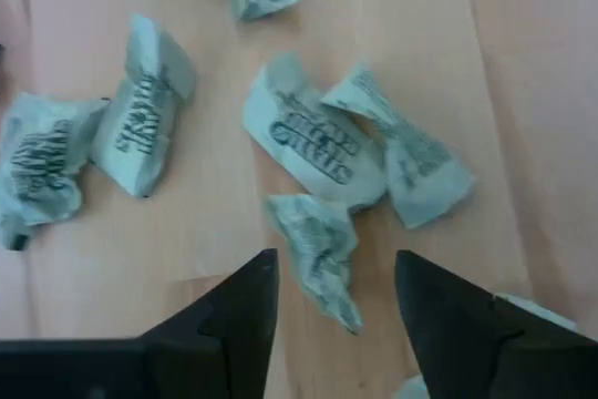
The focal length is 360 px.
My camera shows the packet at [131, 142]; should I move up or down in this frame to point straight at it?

up

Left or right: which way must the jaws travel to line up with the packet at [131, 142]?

left

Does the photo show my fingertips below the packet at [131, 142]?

yes

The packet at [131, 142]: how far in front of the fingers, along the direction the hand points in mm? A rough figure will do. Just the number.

35

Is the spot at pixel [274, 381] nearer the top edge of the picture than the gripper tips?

no

